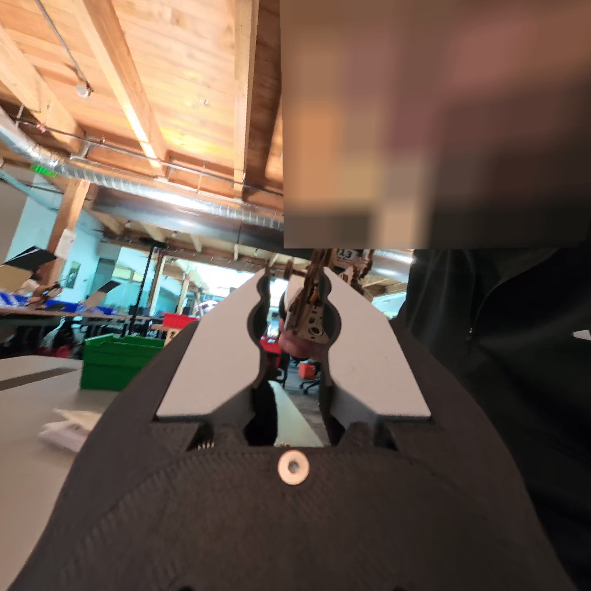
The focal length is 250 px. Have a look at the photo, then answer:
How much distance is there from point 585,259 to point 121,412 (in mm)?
317

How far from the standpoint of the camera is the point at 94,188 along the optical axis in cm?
441.2

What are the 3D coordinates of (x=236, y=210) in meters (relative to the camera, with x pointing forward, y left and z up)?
(4.103, 0.981, 1.403)

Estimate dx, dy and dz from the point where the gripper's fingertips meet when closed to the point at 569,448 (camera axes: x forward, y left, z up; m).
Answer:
(0.027, -0.197, -0.126)

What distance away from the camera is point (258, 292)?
0.358 ft

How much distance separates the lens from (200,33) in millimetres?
2282

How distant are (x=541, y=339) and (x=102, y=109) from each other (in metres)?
4.903

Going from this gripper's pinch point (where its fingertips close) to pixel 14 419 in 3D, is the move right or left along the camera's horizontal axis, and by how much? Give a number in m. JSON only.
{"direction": "left", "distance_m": 0.400}

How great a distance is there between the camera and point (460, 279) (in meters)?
0.312

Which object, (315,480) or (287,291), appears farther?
(287,291)

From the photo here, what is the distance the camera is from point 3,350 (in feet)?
7.078

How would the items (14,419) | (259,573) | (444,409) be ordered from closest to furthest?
1. (259,573)
2. (444,409)
3. (14,419)

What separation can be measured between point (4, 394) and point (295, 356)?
536 mm

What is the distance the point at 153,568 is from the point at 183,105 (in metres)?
4.128

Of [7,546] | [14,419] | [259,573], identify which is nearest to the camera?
[259,573]

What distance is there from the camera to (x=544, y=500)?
0.176 metres

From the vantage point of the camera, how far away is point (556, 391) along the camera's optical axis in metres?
0.195

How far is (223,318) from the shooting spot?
0.310 ft

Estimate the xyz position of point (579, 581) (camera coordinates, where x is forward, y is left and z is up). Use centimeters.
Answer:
(15.6, -17.9, -18.0)

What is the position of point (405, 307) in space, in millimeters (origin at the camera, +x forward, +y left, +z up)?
(429, -190, -22)

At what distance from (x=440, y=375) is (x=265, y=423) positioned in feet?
1.303

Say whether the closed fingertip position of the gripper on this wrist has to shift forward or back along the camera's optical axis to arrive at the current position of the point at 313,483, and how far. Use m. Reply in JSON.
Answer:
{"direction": "back", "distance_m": 0.105}

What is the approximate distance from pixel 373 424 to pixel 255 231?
16.144 feet

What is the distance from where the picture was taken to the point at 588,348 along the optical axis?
185 millimetres

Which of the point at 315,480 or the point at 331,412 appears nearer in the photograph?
the point at 315,480

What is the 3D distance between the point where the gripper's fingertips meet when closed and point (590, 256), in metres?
0.242

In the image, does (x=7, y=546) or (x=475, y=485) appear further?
(x=7, y=546)
